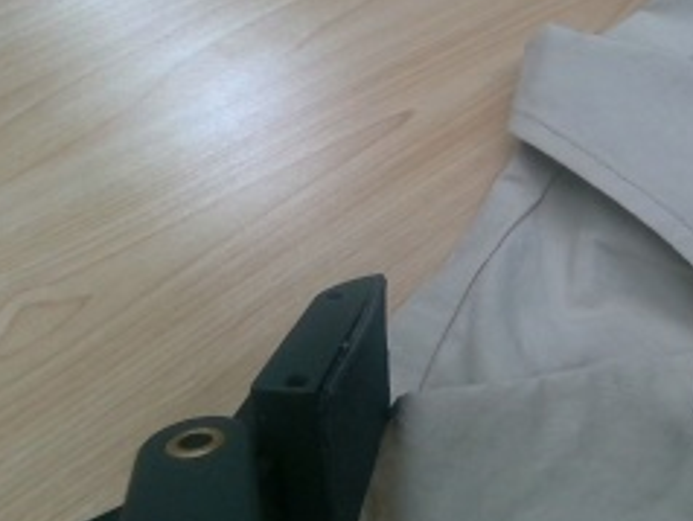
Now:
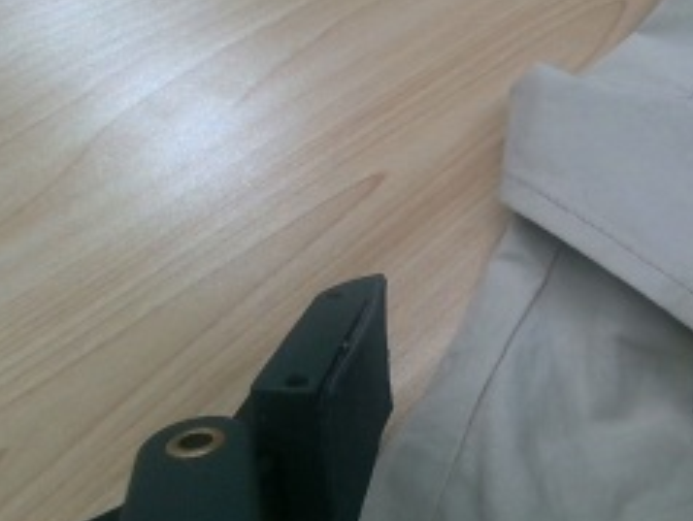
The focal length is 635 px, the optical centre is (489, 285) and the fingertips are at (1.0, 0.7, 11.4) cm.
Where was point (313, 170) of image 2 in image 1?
[348, 107]
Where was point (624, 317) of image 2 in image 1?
[604, 224]
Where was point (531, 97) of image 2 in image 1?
[541, 49]
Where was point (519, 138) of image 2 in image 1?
[528, 81]
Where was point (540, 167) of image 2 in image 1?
[543, 103]
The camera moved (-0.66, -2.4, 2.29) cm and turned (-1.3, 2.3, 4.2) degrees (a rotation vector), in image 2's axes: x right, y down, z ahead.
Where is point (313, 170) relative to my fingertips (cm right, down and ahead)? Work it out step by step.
Match in image 1: (348, 107)
Lens distortion: small
Corrected for the turn = (348, 107) rotated by (1.3, -2.3, -4.2) degrees = (307, 101)
Parallax in y = 101 - 170 = -69 px
Pixels from centre = 101 - 285 = -184 px
Depth = (focal length * move down - pixels from centre * move ahead) / parallax = (635 * (-2.4) - (-184) * 2.29) / (-69) = (-1524 - (-421.36)) / (-69) = -1102.64 / (-69) = 16.0 cm
Right of the camera = (x - centre x) * depth / focal length = (313 - 489) * 16.0 / 635 = -4.4 cm
Down from the camera = (y - centre y) * depth / focal length = (170 - 285) * 16.0 / 635 = -2.9 cm
From the fingertips = (right, down, depth) - fingertips = (-4.4, -2.9, 16.0) - (1.0, 0.7, 11.4) = (-5.4, -3.6, 4.6) cm
Between the fingers? no
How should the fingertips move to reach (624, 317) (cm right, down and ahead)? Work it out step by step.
Match in image 1: (604, 224)
Lens distortion: small
Corrected for the turn = (604, 224) rotated by (1.3, -2.3, -4.2) degrees = (573, 203)
Parallax in y = 203 - 317 = -114 px
Pixels from centre = 203 - 285 = -82 px
Depth = (focal length * move down - pixels from centre * move ahead) / parallax = (635 * (-2.4) - (-82) * 2.29) / (-114) = (-1524 - (-187.78)) / (-114) = -1336.22 / (-114) = 11.7 cm
Right of the camera = (x - centre x) * depth / focal length = (624 - 489) * 11.7 / 635 = 2.5 cm
Down from the camera = (y - centre y) * depth / focal length = (317 - 285) * 11.7 / 635 = 0.6 cm
From the fingertips = (right, down, depth) - fingertips = (2.5, 0.6, 11.7) - (1.0, 0.7, 11.4) = (1.5, -0.1, 0.3) cm
Between the fingers? yes
